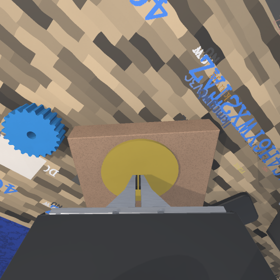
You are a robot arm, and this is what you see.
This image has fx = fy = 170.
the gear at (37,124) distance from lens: 17 centimetres
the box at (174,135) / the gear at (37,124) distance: 14 centimetres
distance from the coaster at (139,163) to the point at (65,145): 9 centimetres
